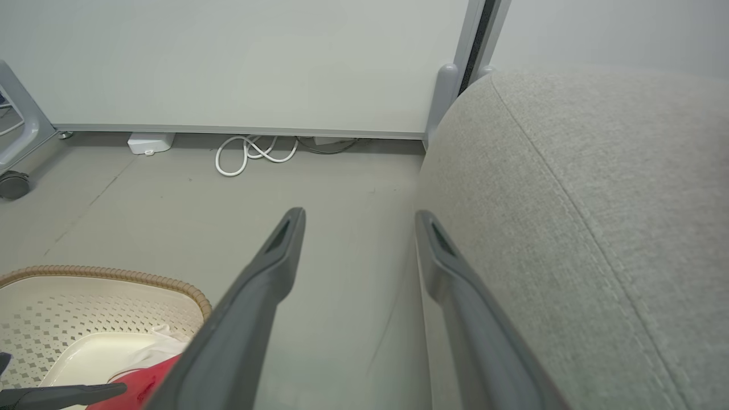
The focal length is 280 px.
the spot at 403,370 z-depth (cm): 40
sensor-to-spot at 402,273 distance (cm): 51
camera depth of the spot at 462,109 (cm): 30
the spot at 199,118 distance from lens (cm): 65
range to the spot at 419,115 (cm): 65
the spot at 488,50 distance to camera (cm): 55
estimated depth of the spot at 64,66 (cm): 56
